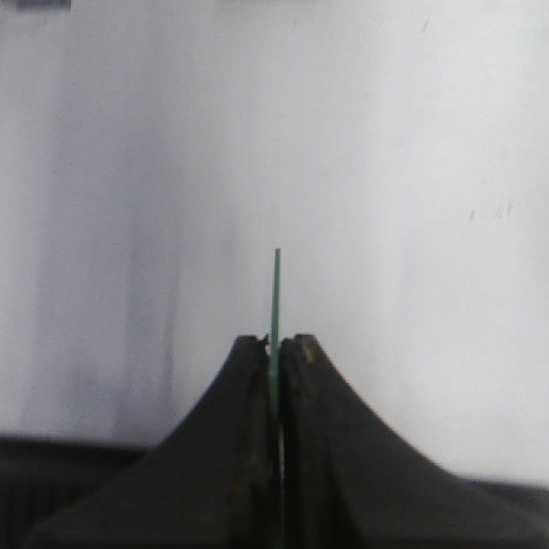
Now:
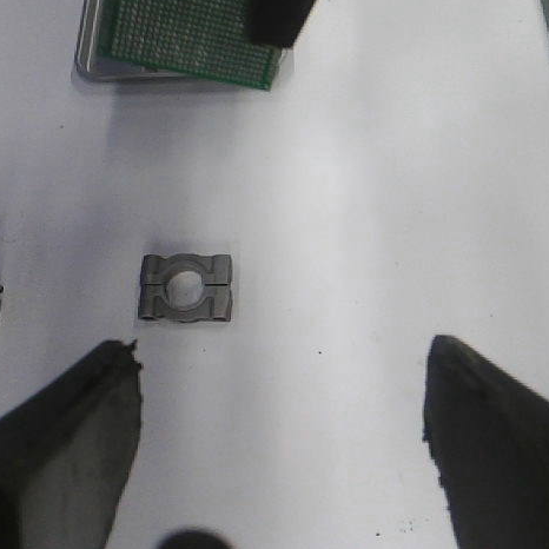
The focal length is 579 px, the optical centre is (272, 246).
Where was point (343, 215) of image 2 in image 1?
out of view
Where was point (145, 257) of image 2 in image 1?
out of view
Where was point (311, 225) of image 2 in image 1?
out of view
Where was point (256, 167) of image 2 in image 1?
out of view
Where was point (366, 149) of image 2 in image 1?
out of view
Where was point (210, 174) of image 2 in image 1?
out of view
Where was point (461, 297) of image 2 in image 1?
out of view
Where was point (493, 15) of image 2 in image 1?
out of view
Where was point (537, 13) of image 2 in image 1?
out of view
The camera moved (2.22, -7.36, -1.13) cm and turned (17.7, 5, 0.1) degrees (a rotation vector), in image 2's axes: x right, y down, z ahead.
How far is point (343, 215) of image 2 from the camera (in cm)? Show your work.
In image 1: out of view, so can't triangulate
Estimated depth ≈ 34.8 cm
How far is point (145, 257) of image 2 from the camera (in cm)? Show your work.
In image 1: out of view, so can't triangulate
Estimated depth ≈ 33.0 cm
